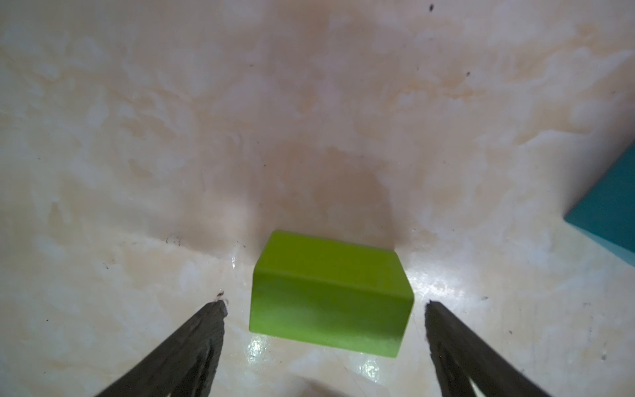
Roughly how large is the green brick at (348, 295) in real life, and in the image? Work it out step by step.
Actual size ≈ 5.9 cm
Endpoints: (253, 279), (411, 307)
Size in pixels = √((411 - 253)² + (307 - 279)²) = 160 px
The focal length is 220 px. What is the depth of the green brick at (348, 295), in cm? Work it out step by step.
Distance = focal length · actual size / size in pixels = 220 · 5.9 / 160 = 8.1 cm
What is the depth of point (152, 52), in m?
0.086
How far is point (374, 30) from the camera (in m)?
0.081
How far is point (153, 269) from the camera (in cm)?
11.6
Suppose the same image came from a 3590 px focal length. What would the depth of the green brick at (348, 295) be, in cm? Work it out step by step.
Distance = focal length · actual size / size in pixels = 3590 · 5.9 / 160 = 132.4 cm
